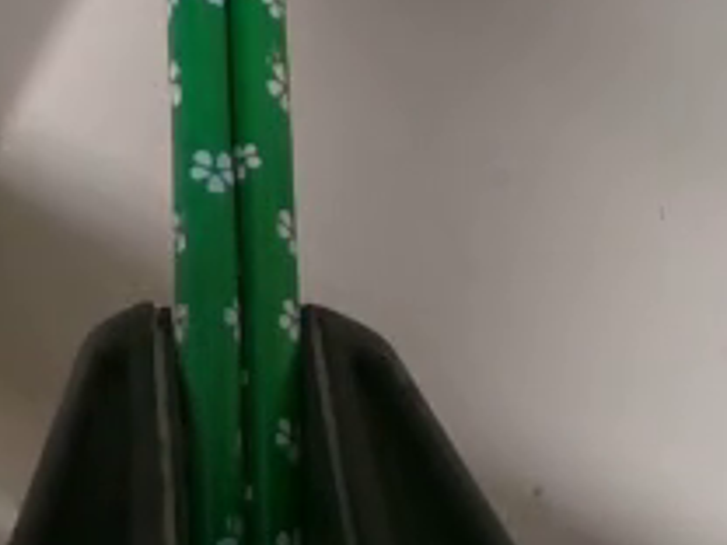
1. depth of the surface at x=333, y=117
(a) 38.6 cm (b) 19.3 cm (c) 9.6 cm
(a) 38.6 cm
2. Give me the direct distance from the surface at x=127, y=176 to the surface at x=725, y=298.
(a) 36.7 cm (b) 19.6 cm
(b) 19.6 cm
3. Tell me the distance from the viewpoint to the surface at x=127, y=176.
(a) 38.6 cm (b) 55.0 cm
(a) 38.6 cm
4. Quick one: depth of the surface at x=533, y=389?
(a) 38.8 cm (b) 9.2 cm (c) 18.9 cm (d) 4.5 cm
(a) 38.8 cm
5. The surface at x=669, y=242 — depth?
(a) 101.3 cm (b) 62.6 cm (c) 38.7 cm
(c) 38.7 cm
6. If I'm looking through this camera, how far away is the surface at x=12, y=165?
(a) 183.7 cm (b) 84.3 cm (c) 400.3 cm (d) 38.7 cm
(d) 38.7 cm
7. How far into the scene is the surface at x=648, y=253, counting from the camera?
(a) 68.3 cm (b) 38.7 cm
(b) 38.7 cm
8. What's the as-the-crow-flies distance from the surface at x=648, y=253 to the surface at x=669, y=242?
0.7 cm
